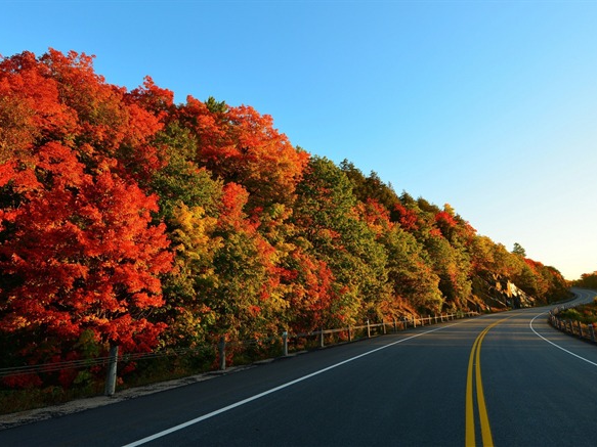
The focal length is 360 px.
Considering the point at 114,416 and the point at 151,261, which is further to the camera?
the point at 151,261

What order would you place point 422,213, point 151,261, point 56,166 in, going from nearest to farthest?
1. point 151,261
2. point 56,166
3. point 422,213

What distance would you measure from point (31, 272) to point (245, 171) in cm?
1876

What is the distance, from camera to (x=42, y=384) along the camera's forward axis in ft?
45.7

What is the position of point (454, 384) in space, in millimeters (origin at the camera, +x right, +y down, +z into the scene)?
(3902, 4025, 9119)

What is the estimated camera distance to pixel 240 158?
29648mm

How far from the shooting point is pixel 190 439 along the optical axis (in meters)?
5.25

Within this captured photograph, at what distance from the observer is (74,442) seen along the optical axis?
5.40 m

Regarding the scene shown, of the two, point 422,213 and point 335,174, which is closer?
point 335,174

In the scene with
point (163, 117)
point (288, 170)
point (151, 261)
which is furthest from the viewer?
point (163, 117)

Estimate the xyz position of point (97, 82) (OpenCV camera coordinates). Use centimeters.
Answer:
(-1607, -1133, 2921)

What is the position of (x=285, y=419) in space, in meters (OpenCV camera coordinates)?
(-0.22, 3.31, 6.14)

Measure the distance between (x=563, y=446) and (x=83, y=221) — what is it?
562 inches

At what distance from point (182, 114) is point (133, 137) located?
14.7 m

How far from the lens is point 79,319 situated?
12.5 metres

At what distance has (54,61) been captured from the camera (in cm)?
2709

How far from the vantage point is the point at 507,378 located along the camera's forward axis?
9975 mm

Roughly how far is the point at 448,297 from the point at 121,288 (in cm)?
6509

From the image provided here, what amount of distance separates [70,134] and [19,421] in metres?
18.5

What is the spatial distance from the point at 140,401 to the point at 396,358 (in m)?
9.49

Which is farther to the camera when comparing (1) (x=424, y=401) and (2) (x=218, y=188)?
(2) (x=218, y=188)

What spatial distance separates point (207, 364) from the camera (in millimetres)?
16227

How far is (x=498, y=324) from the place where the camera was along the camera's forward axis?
126 ft
